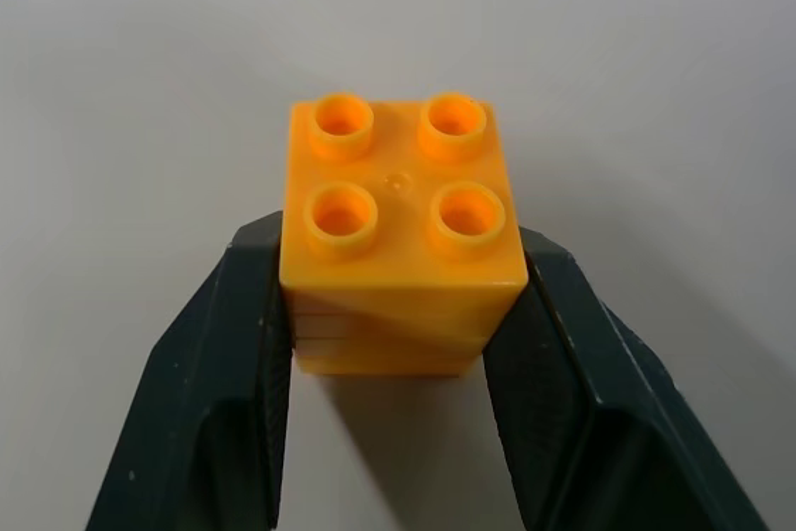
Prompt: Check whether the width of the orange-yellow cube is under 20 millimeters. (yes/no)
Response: no

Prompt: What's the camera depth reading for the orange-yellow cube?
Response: 70 millimeters

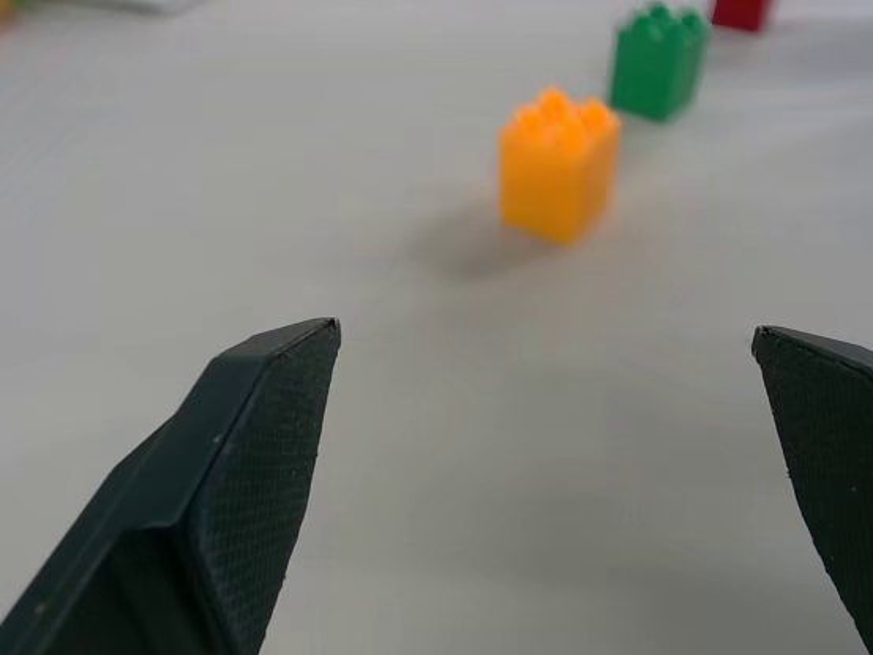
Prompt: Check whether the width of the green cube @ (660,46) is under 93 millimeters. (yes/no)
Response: yes

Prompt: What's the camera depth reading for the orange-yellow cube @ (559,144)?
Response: 203 millimeters

